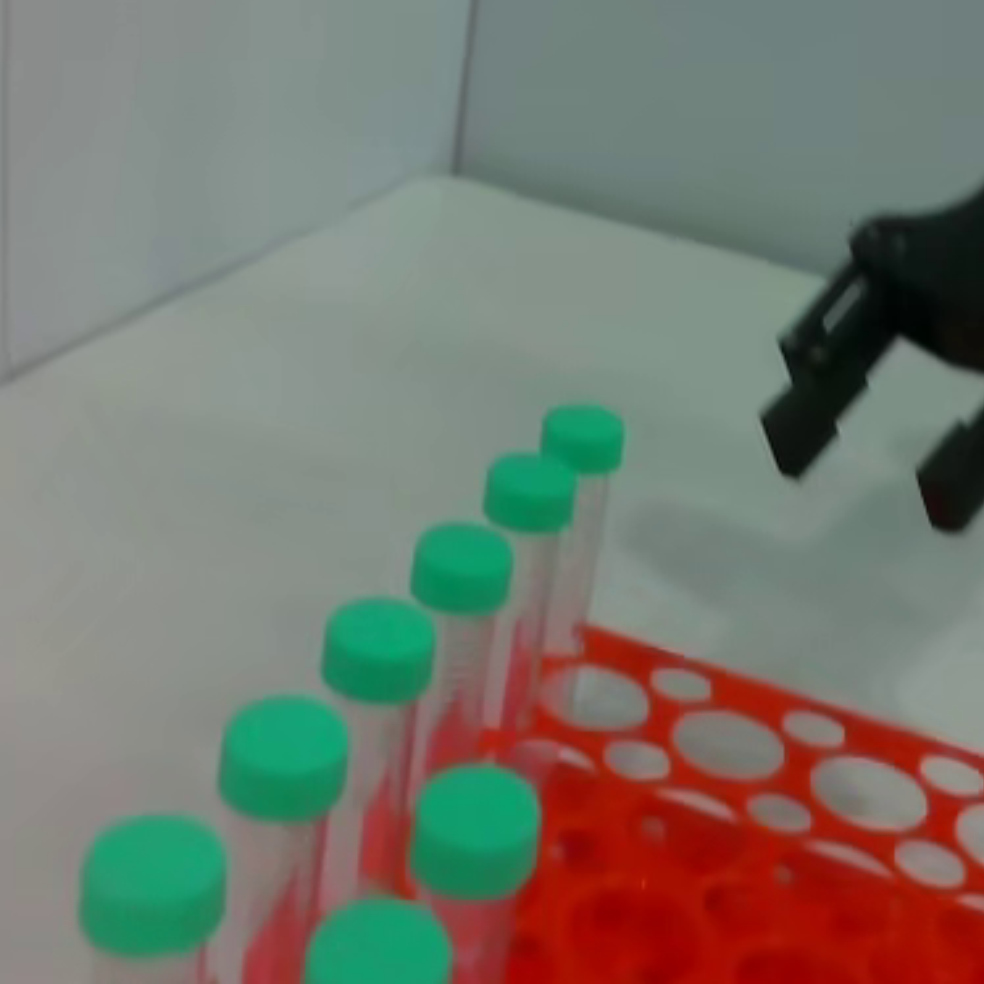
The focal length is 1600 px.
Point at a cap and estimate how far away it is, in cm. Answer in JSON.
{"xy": [477, 811], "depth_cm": 26.4}
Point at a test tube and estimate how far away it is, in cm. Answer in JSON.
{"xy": [153, 877], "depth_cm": 23.5}
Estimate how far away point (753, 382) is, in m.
0.747
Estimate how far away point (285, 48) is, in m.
0.756
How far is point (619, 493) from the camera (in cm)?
62.4
